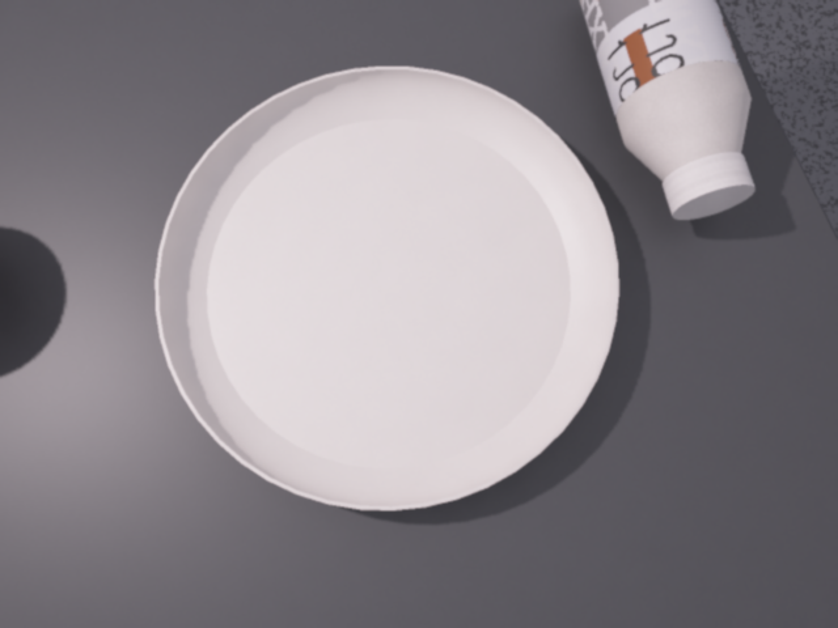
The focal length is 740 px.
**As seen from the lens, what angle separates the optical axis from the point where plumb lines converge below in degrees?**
14°

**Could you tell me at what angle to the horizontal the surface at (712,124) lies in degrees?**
26°

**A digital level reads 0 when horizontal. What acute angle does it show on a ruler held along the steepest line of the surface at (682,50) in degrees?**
10°

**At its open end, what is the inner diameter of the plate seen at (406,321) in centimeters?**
17 centimeters

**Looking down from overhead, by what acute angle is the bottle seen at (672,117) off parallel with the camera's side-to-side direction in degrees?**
78°

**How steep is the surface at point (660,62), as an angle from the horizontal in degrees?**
30°

